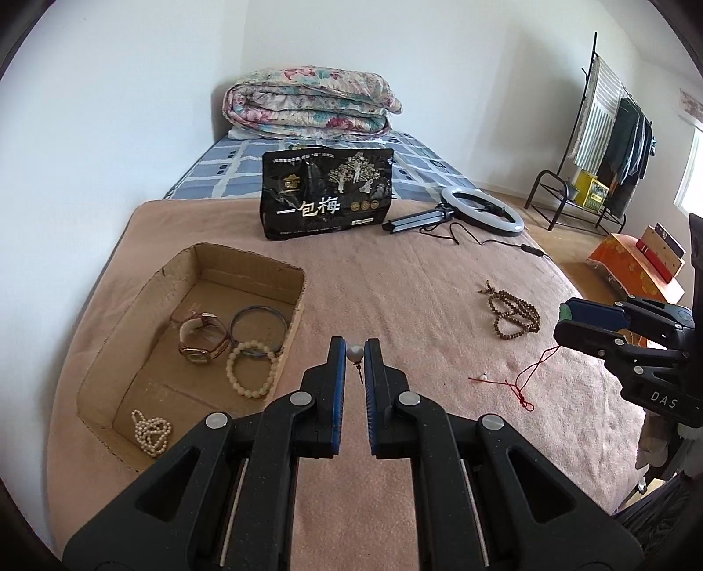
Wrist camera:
<question>Distance of the surface at [122, 248] from the lens?</question>
<answer>It's roughly 352 millimeters from the lens.</answer>
<question>Distance of the surface at [326, 431] from the lens?</question>
<answer>About 70 millimeters from the camera.</answer>
<question>Now determine: the surface at [444, 417] or the surface at [284, 246], which is farther from the camera?</question>
<answer>It would be the surface at [284, 246].</answer>
<question>is the surface at [433, 424] nearer to camera compared to the surface at [322, 312]
Write 1 for yes and 0 for no.</question>
<answer>1</answer>
<question>What's the distance from my viewpoint to the surface at [158, 124]?</question>
<answer>Around 454 millimeters.</answer>
